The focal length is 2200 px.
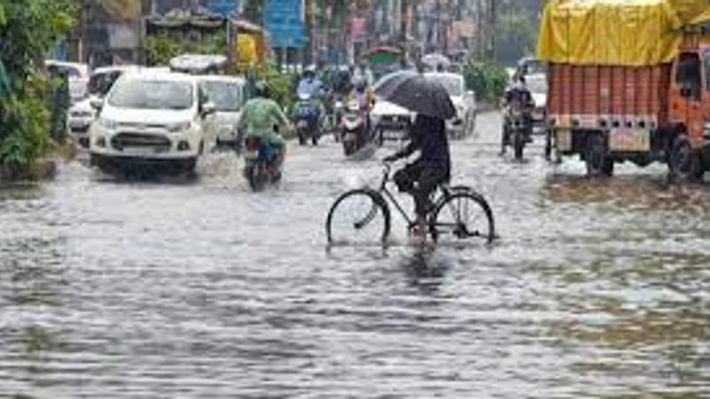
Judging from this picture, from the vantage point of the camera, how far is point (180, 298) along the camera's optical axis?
16141 millimetres

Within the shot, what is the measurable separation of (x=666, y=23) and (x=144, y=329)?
24663mm

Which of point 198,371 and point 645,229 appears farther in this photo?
point 645,229

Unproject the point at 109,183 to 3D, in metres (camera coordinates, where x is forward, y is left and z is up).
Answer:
(31.33, 3.49, 0.22)

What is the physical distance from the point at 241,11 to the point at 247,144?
47.4 m

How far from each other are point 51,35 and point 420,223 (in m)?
11.8

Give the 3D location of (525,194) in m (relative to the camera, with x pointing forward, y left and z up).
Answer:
(31.02, -2.41, 0.07)

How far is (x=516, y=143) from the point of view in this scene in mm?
43781

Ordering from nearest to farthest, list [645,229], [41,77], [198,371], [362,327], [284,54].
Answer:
[198,371] < [362,327] < [645,229] < [41,77] < [284,54]

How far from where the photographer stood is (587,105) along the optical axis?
1513 inches

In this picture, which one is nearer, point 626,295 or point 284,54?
point 626,295

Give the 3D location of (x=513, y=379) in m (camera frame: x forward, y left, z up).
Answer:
(12.23, -0.88, -1.00)

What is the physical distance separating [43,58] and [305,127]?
15079 mm

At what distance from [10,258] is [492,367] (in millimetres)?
7435

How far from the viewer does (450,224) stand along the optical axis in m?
21.9

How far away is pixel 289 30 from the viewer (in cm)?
6450

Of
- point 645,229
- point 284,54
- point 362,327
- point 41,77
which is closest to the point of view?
point 362,327

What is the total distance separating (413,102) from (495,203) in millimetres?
6939

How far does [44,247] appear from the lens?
2027 centimetres

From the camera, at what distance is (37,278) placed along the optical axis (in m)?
17.4

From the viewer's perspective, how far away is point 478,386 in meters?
11.9

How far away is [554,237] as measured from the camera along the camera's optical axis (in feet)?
75.0

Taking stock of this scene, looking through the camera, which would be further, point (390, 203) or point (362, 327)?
point (390, 203)
